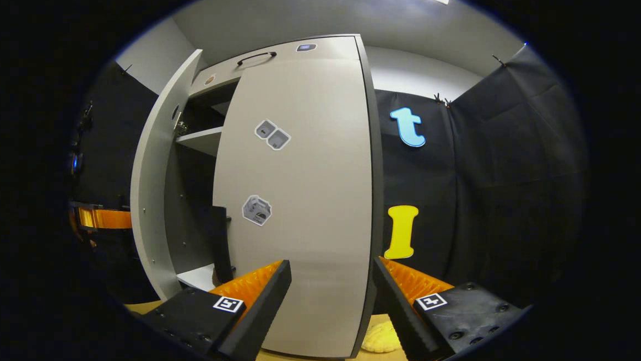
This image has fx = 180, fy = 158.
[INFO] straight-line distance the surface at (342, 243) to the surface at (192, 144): 50.6cm
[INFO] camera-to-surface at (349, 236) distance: 23.6cm
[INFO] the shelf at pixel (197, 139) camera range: 38.8cm
